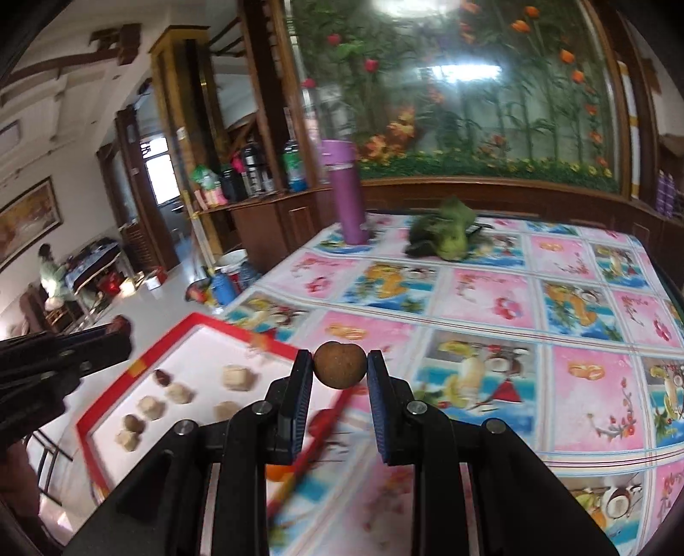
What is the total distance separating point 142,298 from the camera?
2476mm

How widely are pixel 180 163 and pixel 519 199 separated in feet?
7.723

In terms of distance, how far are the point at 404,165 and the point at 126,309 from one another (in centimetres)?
321.6

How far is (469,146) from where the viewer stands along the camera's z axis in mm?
1061

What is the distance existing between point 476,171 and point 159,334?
96.60 inches

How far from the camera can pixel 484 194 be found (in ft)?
3.453

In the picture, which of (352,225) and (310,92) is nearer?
(352,225)

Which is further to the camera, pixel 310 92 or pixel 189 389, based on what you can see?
pixel 310 92

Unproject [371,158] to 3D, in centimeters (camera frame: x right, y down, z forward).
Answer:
(15.7, -62.4, 127.3)

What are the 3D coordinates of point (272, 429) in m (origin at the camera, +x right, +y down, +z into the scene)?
(-0.021, 0.047, 0.070)

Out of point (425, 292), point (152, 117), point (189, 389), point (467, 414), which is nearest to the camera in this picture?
point (467, 414)

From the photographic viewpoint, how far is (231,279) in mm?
1699

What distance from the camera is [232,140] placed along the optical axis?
1925 millimetres

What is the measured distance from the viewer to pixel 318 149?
55.04 inches

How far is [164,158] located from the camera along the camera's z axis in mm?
4077

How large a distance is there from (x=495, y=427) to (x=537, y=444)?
0.160 metres

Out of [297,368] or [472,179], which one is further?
[472,179]

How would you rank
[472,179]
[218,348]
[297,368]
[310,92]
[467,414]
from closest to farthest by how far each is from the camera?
[297,368] → [467,414] → [218,348] → [472,179] → [310,92]

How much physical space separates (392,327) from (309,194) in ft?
4.295

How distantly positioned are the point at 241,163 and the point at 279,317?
171.6 cm

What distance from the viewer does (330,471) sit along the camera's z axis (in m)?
0.165

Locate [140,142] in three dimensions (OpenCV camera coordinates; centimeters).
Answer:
(-270.3, -187.4, 243.5)

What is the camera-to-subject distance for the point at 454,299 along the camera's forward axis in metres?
0.324
